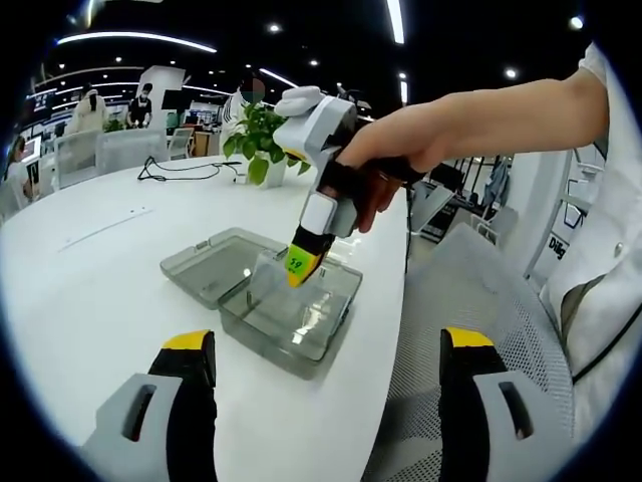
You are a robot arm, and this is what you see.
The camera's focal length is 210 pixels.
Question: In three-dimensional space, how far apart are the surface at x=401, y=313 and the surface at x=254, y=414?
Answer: Around 0.270 m.

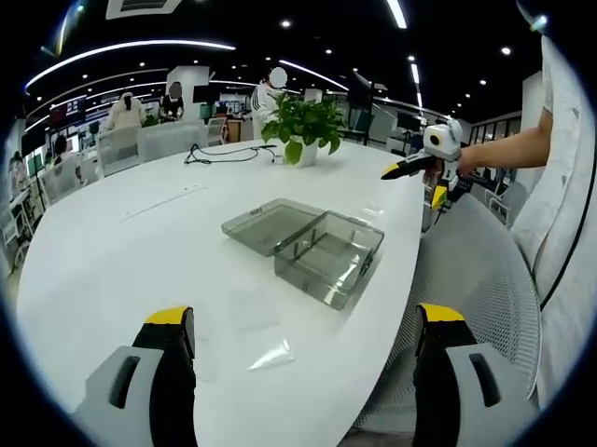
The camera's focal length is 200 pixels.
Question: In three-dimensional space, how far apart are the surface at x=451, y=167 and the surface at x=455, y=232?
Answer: Around 0.132 m.

